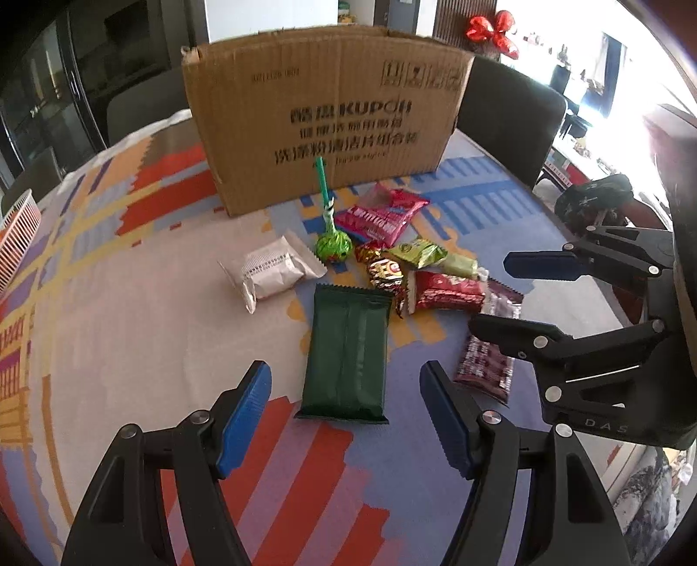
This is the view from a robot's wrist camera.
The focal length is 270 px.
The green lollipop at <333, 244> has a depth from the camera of 18.5 cm.
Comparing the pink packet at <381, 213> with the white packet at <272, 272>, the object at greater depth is the pink packet.
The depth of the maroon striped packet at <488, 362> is 15.7 cm.
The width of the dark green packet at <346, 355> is 4.7 cm.
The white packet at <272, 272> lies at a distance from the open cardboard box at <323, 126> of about 12.0 cm.
